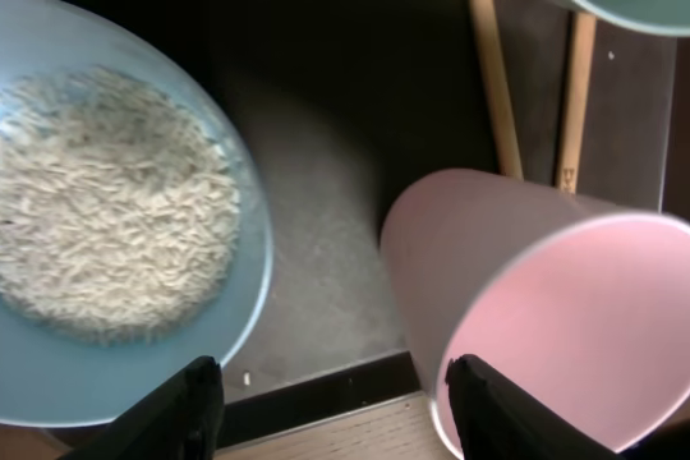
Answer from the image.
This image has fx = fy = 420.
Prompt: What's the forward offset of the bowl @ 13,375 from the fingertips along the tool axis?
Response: It's 27 millimeters.

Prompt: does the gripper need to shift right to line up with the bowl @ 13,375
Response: no

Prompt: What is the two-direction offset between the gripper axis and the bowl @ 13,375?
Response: It's 102 millimeters left and 28 millimeters down in the gripper's frame.

